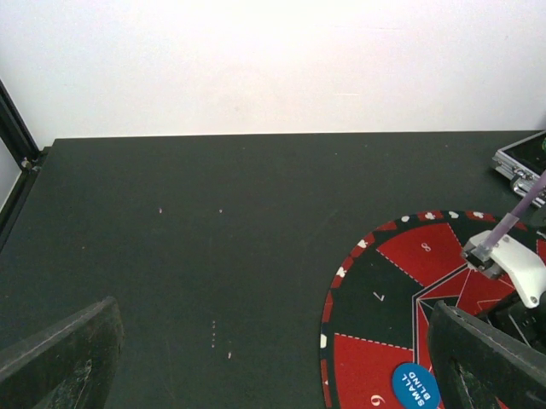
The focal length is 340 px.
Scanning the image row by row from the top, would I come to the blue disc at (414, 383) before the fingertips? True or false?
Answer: false
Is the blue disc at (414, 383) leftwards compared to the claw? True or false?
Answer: false
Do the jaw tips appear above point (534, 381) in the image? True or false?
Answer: true
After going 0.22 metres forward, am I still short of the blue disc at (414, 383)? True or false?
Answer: false
